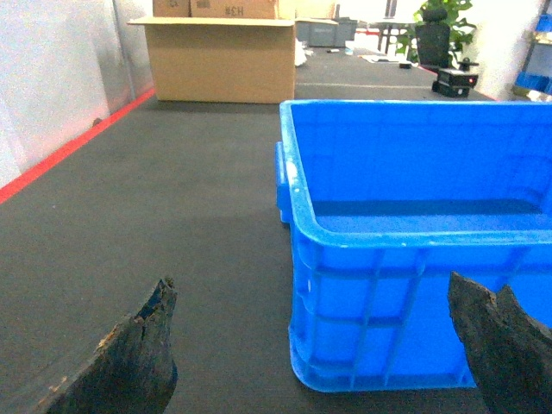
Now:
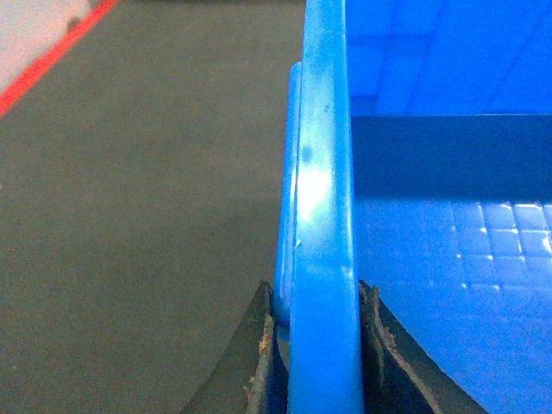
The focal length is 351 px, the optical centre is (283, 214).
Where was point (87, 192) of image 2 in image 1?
[122, 210]
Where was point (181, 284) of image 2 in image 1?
[203, 250]
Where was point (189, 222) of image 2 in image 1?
[204, 221]
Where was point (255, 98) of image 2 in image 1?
[243, 161]
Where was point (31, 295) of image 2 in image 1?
[88, 262]
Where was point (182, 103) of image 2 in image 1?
[189, 164]
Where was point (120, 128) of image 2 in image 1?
[142, 178]
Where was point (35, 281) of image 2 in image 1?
[90, 255]
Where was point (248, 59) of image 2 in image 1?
[236, 141]
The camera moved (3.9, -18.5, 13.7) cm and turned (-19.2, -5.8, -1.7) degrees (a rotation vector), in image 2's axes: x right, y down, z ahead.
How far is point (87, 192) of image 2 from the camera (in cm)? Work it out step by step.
In image 1: (122, 210)
Lens distortion: small
Corrected for the turn = (122, 210) rotated by (19.2, 5.8, 1.7) degrees = (157, 85)
Parallax in y = 85 - 192 = -107 px
Pixels from centre = 85 - 214 = -129 px
Depth = (focal length * move down - pixels from centre * move ahead) / parallax = (351 * (-18.5) - (-129) * 13.7) / (-107) = (-6493.5 - (-1767.3)) / (-107) = -4726.2 / (-107) = 44.2 cm
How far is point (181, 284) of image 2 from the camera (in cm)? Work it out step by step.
In image 1: (203, 250)
Lens distortion: small
Corrected for the turn = (203, 250) rotated by (19.2, 5.8, 1.7) degrees = (239, 129)
Parallax in y = 129 - 284 = -155 px
Pixels from centre = 129 - 214 = -85 px
Depth = (focal length * move down - pixels from centre * move ahead) / parallax = (351 * (-18.5) - (-85) * 13.7) / (-155) = (-6493.5 - (-1164.5)) / (-155) = -5329 / (-155) = 34.4 cm
